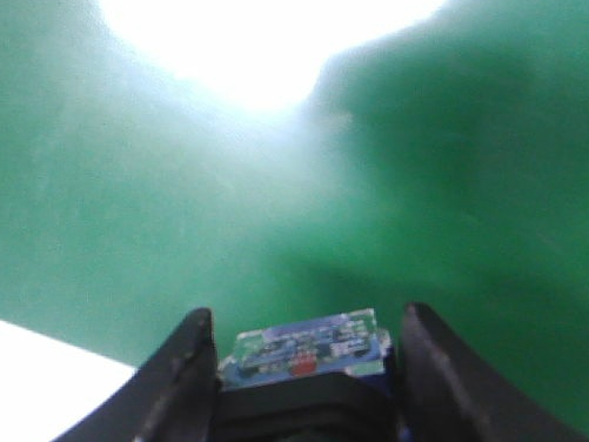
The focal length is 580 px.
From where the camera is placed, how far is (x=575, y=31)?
14.1 cm

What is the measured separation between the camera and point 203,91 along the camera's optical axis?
0.159m

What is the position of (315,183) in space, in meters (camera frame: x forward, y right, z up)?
(0.161, 0.006, 0.010)

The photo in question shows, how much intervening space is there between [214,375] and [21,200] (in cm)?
10.3

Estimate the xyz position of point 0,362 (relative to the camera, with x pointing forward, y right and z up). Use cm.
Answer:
(19.1, -9.4, -4.5)

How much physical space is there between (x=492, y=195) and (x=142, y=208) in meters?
0.098

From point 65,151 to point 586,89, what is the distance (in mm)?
143

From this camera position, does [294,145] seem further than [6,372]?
No

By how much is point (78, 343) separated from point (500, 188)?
13.4 cm

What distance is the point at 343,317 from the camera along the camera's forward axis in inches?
4.83

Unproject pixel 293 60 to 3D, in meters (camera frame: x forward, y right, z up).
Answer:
(0.153, 0.000, 0.043)

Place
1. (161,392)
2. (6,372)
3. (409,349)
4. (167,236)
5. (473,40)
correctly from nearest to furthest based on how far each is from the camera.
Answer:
1. (161,392)
2. (409,349)
3. (473,40)
4. (167,236)
5. (6,372)

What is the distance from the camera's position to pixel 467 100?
14.9 centimetres

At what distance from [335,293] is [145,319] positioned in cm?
5.9

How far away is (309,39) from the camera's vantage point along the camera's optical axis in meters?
0.151

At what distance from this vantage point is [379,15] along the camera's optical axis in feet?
0.483

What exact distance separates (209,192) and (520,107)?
87 mm

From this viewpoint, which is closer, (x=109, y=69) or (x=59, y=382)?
(x=109, y=69)

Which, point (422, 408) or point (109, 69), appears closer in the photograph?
point (422, 408)

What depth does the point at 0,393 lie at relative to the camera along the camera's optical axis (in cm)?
19.5

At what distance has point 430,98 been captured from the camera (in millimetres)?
150

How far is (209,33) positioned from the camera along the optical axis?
0.508 feet

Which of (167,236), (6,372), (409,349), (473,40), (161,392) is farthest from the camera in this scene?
(6,372)
